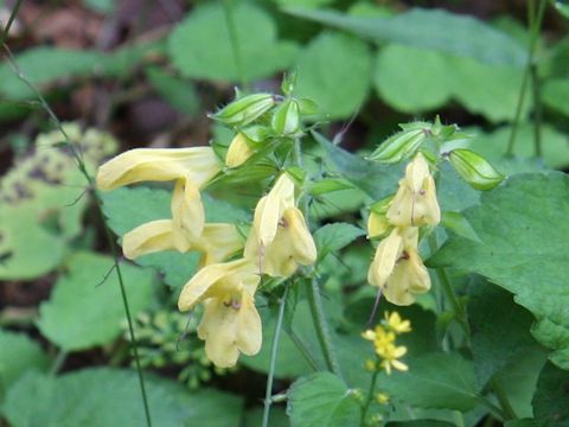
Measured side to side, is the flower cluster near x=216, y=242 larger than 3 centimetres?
Yep.
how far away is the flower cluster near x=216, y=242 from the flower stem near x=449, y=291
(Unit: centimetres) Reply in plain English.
It comes to 6 centimetres.
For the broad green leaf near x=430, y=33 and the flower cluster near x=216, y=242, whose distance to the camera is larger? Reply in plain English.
The broad green leaf, I'd say.
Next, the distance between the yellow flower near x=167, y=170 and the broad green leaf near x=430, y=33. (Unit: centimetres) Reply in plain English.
24 centimetres or so.
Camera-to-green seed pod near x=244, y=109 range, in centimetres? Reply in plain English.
37 centimetres, roughly.
